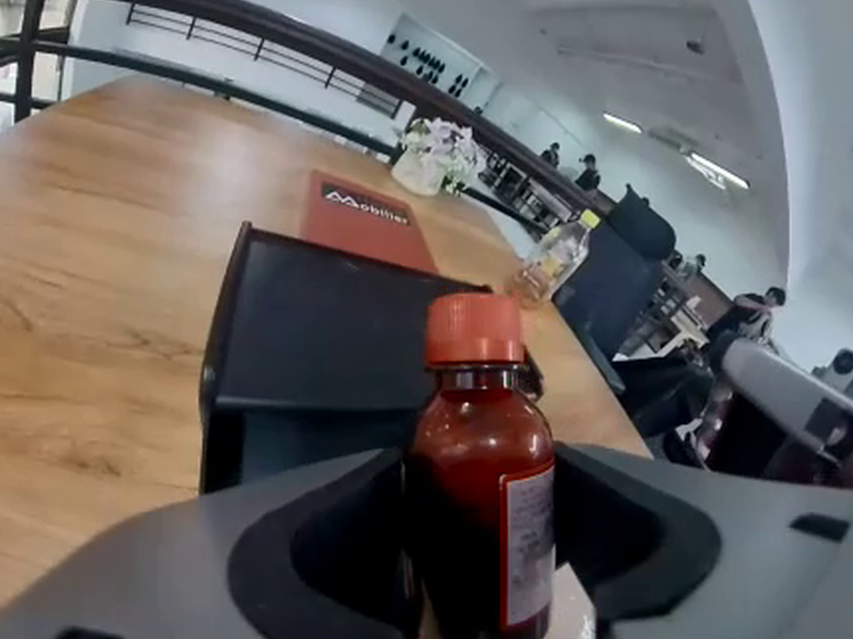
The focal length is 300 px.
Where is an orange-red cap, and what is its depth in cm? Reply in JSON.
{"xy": [471, 326], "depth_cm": 7.7}
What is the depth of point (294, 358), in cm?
15.5
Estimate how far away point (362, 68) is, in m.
0.681
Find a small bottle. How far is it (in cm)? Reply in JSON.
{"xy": [479, 457], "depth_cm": 7.0}
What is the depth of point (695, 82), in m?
3.130
